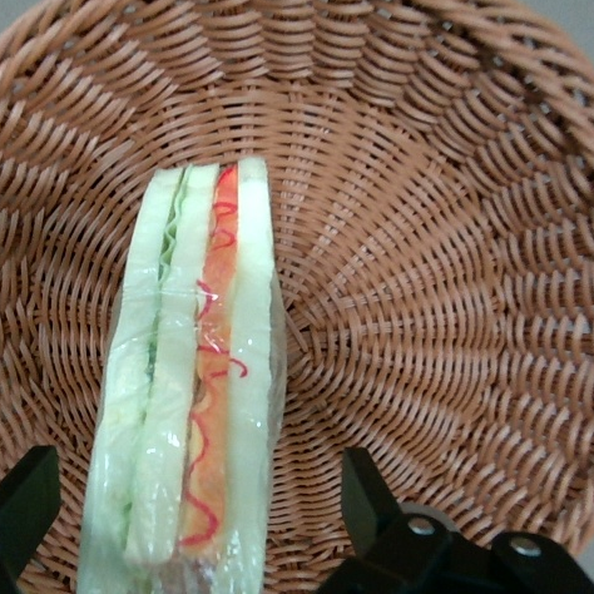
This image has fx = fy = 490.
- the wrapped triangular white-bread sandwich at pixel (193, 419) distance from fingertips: 35 millimeters.
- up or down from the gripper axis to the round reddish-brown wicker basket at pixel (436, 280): Up.
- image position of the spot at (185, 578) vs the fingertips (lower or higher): Lower.
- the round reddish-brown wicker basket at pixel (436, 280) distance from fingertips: 123 millimeters.
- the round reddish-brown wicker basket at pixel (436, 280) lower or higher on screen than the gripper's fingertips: Higher.
